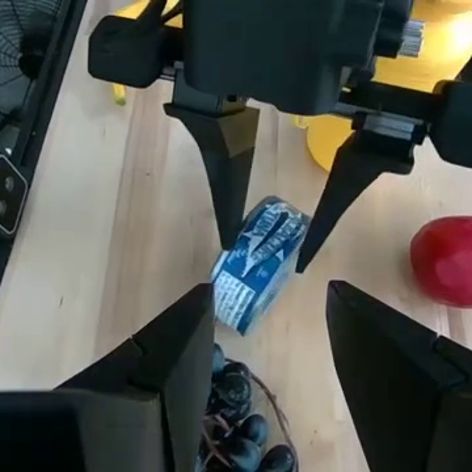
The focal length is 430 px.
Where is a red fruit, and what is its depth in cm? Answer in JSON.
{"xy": [462, 260], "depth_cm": 27.0}
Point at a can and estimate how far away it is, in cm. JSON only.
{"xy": [261, 266], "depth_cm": 23.0}
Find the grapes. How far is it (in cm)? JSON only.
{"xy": [240, 422], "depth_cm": 24.9}
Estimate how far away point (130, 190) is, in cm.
32.7
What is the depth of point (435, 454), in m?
0.06
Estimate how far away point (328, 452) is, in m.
0.27
